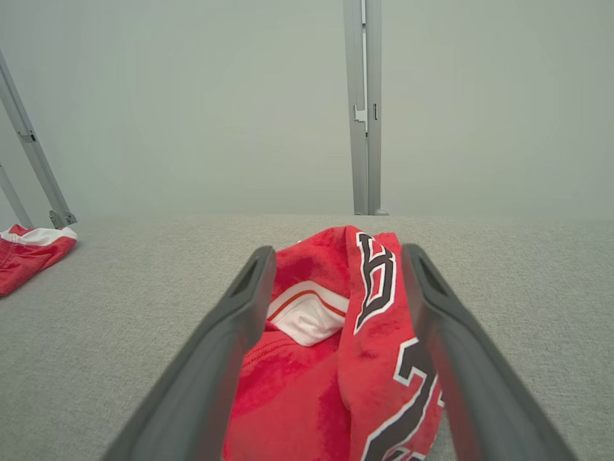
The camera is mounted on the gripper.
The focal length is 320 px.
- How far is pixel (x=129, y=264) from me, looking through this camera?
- 0.430 meters
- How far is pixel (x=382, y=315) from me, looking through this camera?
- 0.169 meters
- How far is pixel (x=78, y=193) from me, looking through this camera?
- 1.058 meters
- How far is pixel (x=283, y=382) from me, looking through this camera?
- 0.226 meters
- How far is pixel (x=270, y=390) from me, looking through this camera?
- 0.222 meters
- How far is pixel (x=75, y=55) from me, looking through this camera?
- 0.836 meters
